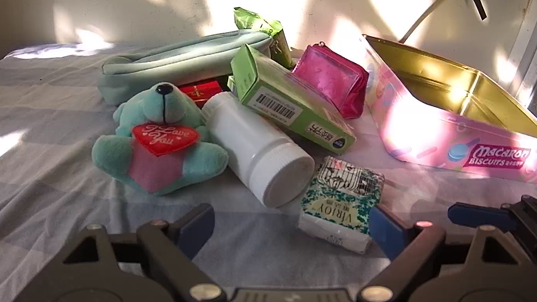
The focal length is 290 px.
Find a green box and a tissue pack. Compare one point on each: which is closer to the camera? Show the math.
Green box: pixel (290, 100), depth ~ 24.1 cm
Tissue pack: pixel (340, 205), depth ~ 20.8 cm
Depths: 20.8 < 24.1
Answer: tissue pack
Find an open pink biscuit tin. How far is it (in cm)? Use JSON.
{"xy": [474, 139], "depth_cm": 28.9}
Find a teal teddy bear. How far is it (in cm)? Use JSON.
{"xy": [161, 139], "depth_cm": 18.8}
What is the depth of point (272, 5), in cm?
47.2
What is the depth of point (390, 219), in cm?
11.5
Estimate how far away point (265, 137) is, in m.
0.217
